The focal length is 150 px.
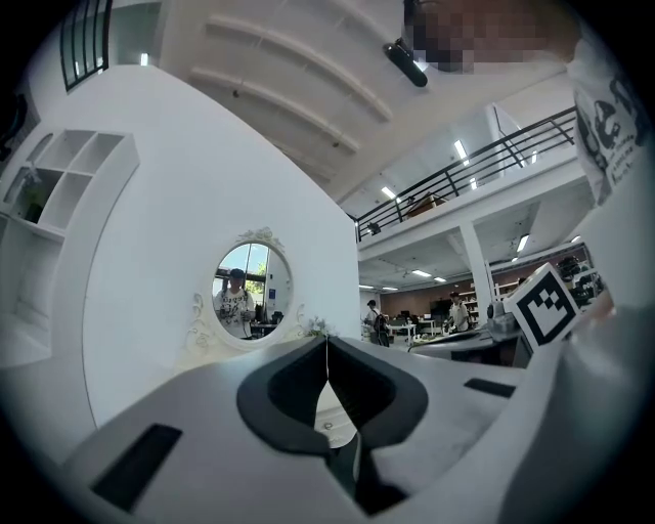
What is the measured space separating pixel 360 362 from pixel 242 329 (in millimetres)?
862

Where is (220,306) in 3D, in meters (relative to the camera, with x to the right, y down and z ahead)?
(-0.552, 0.226, 0.688)

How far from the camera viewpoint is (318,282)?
3.641 feet

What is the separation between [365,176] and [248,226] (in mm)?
4590

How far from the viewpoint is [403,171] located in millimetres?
4571

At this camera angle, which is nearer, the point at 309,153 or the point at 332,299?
the point at 332,299

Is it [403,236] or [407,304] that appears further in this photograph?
[407,304]

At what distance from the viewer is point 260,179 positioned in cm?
101.3

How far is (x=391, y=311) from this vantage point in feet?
23.745

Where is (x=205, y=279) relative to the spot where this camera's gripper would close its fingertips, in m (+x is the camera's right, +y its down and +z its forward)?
(-0.628, 0.034, 0.552)

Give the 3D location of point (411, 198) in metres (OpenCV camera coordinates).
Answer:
(2.029, -1.569, 3.328)

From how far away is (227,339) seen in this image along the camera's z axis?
65.4 centimetres

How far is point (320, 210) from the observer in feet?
4.407

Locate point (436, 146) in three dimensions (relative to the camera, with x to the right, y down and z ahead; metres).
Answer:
(3.306, -3.542, 3.494)

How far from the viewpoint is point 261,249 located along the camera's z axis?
3.018ft

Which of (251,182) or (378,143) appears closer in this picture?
(251,182)

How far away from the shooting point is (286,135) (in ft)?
13.027

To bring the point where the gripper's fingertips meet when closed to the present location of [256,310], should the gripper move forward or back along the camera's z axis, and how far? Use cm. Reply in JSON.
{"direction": "forward", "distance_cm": 69.7}

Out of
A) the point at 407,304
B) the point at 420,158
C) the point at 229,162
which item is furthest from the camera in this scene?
the point at 407,304

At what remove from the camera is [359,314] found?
1340mm

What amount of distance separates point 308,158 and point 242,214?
17.129 ft

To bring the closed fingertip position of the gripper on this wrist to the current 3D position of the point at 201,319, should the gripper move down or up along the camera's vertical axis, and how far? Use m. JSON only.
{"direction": "down", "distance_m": 0.224}

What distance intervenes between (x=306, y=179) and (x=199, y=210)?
0.953 metres

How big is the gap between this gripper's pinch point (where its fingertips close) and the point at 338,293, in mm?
1127

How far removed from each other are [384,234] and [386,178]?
2.889 metres

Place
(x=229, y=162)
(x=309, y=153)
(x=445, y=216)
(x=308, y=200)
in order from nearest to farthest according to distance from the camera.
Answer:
1. (x=229, y=162)
2. (x=308, y=200)
3. (x=445, y=216)
4. (x=309, y=153)

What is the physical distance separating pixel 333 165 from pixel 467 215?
4.657m
